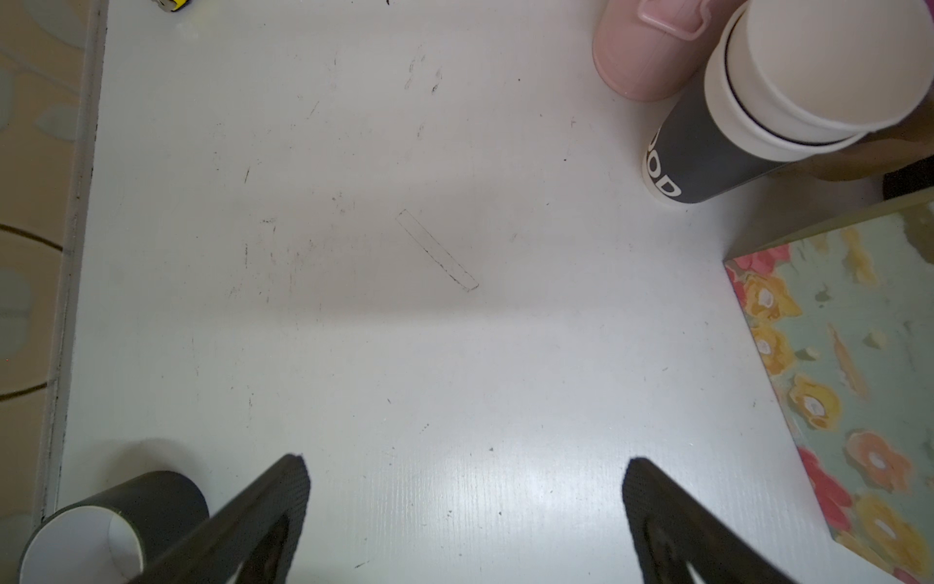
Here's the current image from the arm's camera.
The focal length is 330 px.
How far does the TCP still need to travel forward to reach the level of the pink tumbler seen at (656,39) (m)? Approximately 0.221 metres
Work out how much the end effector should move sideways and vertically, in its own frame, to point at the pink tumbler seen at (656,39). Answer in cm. Right: 13.7 centimetres, then up: 13.4 centimetres
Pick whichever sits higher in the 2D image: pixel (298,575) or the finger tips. The finger tips
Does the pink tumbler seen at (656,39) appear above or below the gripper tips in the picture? Above
